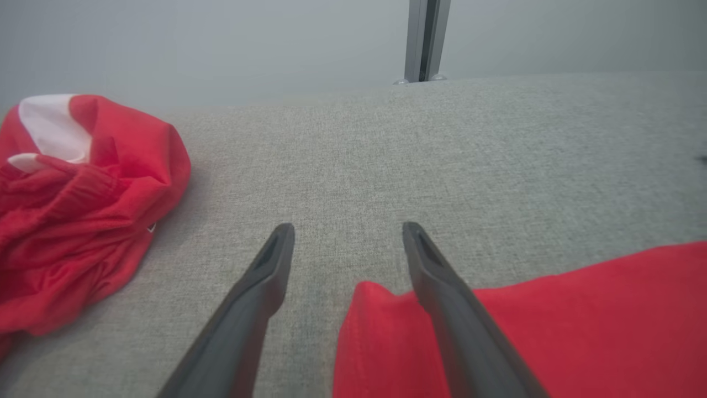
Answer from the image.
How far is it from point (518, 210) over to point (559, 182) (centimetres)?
3.8 cm
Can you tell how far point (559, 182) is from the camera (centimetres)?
15.9 cm
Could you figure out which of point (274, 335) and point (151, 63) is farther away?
Point (151, 63)
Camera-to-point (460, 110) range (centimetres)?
22.4 cm
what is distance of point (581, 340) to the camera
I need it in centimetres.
10.0 cm
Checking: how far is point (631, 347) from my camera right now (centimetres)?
9.7 cm
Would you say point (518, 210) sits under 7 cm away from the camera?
No
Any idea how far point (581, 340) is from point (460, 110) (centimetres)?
18.2 cm
